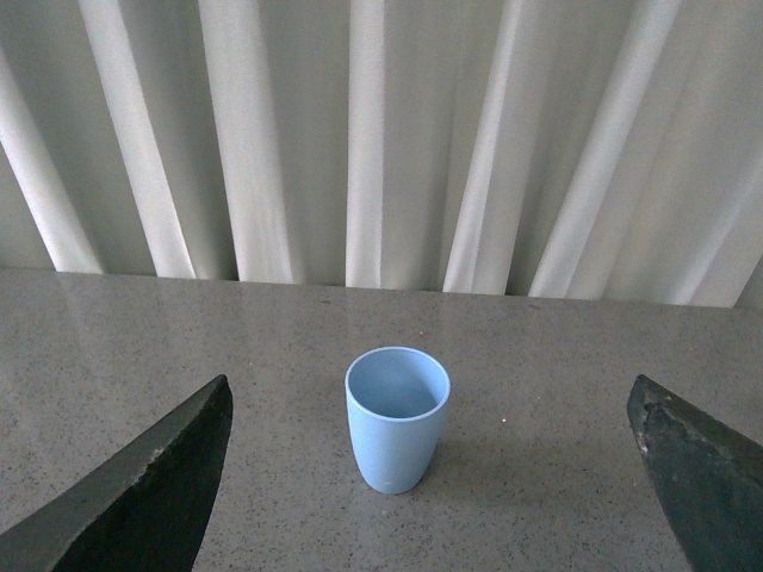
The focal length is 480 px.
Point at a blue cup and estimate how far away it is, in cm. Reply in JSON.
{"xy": [396, 386], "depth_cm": 40.3}
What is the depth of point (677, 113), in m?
0.525
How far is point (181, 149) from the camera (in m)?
0.575
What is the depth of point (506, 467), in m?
0.415
